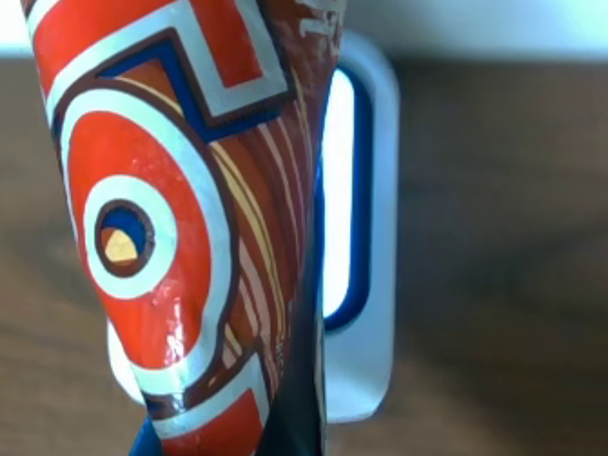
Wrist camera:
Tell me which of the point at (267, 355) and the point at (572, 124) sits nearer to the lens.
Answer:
The point at (267, 355).
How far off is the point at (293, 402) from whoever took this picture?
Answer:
7.5 cm.
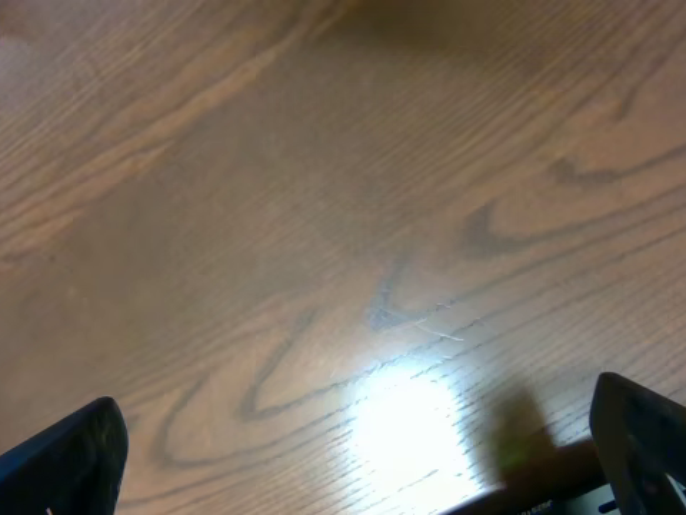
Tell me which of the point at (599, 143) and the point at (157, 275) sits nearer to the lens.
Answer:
The point at (599, 143).
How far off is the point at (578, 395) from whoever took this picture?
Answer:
33.8 cm.
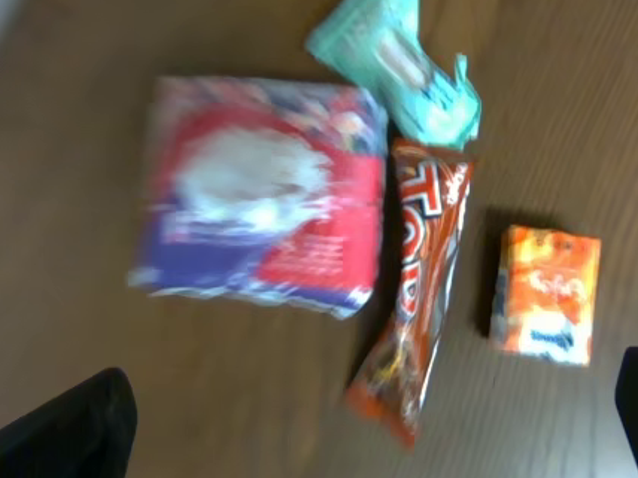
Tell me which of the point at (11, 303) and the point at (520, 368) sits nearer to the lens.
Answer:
The point at (520, 368).
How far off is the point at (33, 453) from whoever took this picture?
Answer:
7.6 cm.
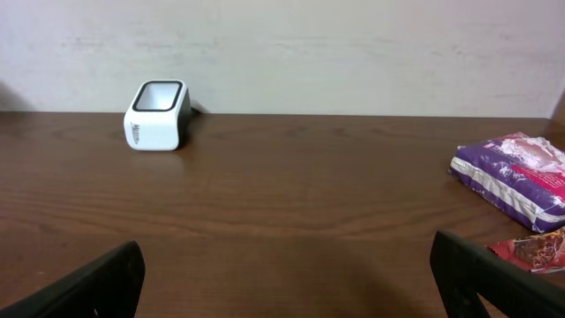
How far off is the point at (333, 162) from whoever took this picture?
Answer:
45.2 cm.
